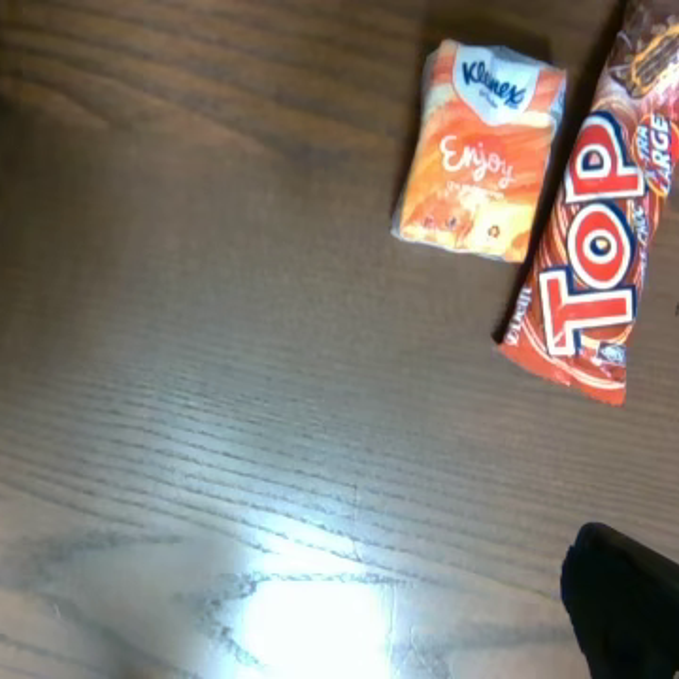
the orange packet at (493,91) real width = 4.9cm
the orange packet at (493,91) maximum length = 7.6cm
